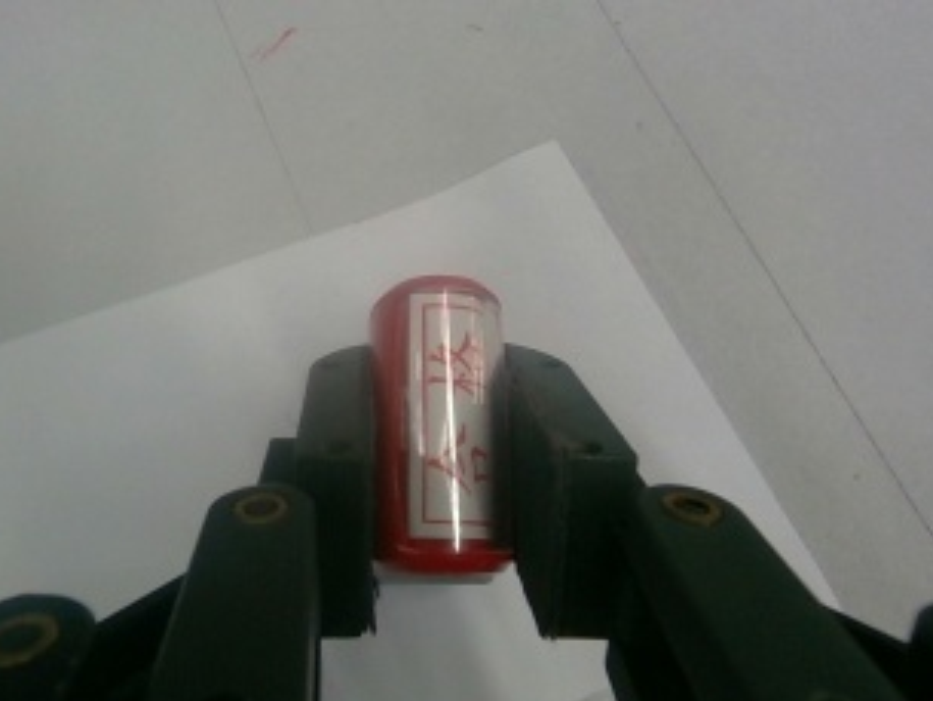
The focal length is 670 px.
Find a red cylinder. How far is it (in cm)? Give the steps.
Location: (435, 316)
Opposite edges: (435, 276), (444, 573)
Apparent span = √((444 - 435)² + (573 - 276)²) = 297 px
Real span ≈ 4.2 cm
Distance = focal length × real span / apparent span = 670 × 4.2 / 297 = 9.5 cm
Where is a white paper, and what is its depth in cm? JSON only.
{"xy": [102, 420], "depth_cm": 13.4}
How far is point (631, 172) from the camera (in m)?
0.155
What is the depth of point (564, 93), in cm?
16.2
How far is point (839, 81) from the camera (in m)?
0.164
